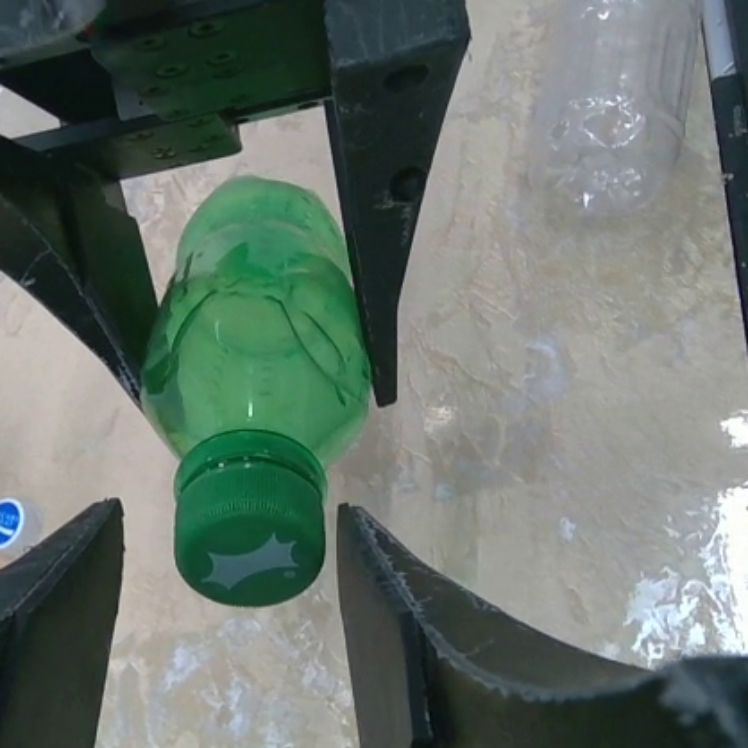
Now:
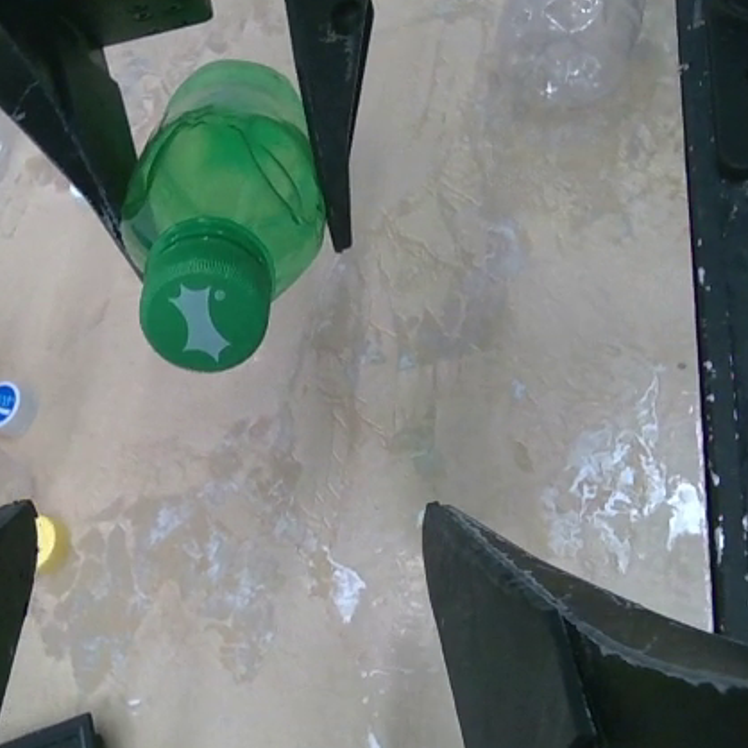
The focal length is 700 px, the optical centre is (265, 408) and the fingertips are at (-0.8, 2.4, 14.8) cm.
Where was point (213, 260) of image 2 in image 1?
[261, 497]
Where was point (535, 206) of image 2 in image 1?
[576, 322]
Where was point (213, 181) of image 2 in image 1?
[253, 373]
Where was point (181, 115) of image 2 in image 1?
[209, 274]
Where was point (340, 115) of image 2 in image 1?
[392, 278]
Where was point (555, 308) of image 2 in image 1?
[604, 437]
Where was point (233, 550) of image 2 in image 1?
[257, 700]
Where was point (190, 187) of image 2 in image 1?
[226, 376]
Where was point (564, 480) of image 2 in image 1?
[626, 636]
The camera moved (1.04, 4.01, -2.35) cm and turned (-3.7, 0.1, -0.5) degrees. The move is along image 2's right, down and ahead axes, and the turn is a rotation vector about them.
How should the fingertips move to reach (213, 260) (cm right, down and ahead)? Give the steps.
Match in image 1: (261, 497)
Lens distortion: small
Corrected for the turn = (261, 497) rotated by (3.7, -0.1, 0.5) degrees = (259, 451)
Shift in y = 451 − 260 = 191 px
Pixels from centre = 451 − 408 = 43 px
Depth = (focal length × move down − pixels from centre × move ahead) ÷ shift = (700 × 4.01 − 43 × (-2.35)) ÷ 191 = (2807 − (-101.05)) ÷ 191 = 2908.05 ÷ 191 = 15.2 cm
Right of the camera = (x − centre x) × depth ÷ focal length = (213 − 265) × 15.2 ÷ 700 = -1.1 cm
Down from the camera = (y − centre y) × depth ÷ focal length = (260 − 408) × 15.2 ÷ 700 = -3.2 cm
Offset = (right, down, depth) − fingertips = (-1.1, -3.2, 15.2) − (-0.8, 2.4, 14.8) = (-0.3, -5.6, 0.4) cm
Between the fingers? no
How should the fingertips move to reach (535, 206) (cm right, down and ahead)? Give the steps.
Match in image 1: (576, 322)
Lens distortion: small
Corrected for the turn = (576, 322) rotated by (3.7, -0.1, 0.5) degrees = (579, 279)
Shift in y = 279 − 206 = 73 px
Pixels from centre = 279 − 408 = -129 px
Depth = (focal length × move down − pixels from centre × move ahead) ÷ shift = (700 × 4.01 − (-129) × (-2.35)) ÷ 73 = (2807 − 303.15) ÷ 73 = 2503.85 ÷ 73 = 34.3 cm
Right of the camera = (x − centre x) × depth ÷ focal length = (535 − 265) × 34.3 ÷ 700 = 13.2 cm
Down from the camera = (y − centre y) × depth ÷ focal length = (206 − 408) × 34.3 ÷ 700 = -9.9 cm
Offset = (right, down, depth) − fingertips = (13.2, -9.9, 34.3) − (-0.8, 2.4, 14.8) = (14.0, -12.3, 19.5) cm
Between the fingers? no
